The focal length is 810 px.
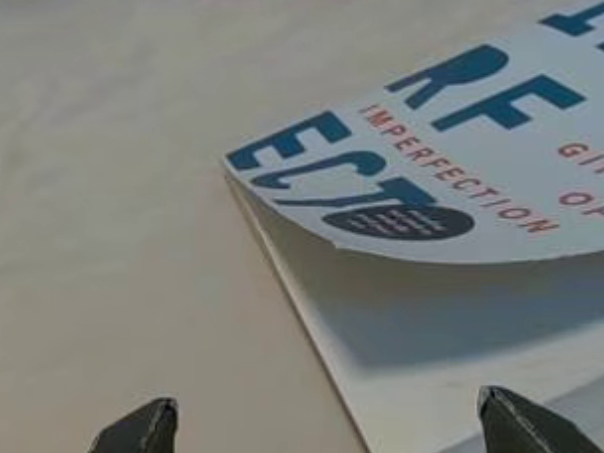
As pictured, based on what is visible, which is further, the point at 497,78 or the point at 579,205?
the point at 497,78

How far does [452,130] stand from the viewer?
10.01 inches

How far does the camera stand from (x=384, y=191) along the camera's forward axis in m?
0.23

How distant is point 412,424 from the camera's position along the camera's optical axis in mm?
187

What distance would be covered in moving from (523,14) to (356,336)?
0.502 ft

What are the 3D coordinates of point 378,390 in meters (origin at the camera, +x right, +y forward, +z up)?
(0.019, 0.196, -0.040)

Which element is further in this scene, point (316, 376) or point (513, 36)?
point (513, 36)

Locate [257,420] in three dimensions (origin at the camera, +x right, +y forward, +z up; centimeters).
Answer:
(-1.2, 20.6, -5.0)

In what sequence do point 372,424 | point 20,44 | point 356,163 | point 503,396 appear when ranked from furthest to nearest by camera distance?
point 20,44, point 356,163, point 372,424, point 503,396

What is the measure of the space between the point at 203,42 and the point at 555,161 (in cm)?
17.3

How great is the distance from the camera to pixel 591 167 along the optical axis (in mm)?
215

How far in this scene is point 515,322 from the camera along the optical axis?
0.661 ft

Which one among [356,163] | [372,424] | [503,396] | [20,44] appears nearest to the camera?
[503,396]

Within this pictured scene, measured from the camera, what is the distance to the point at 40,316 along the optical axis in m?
0.25

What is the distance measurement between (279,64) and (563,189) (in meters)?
0.14

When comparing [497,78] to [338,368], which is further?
[497,78]

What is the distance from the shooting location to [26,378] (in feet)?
0.77

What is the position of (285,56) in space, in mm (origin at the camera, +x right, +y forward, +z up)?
(-7, 321, 66)

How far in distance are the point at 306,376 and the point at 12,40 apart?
25.2 cm

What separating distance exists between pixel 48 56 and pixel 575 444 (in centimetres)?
32.6

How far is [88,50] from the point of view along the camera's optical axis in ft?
1.18

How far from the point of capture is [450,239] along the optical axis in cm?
19.3

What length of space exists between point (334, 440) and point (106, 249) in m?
0.11
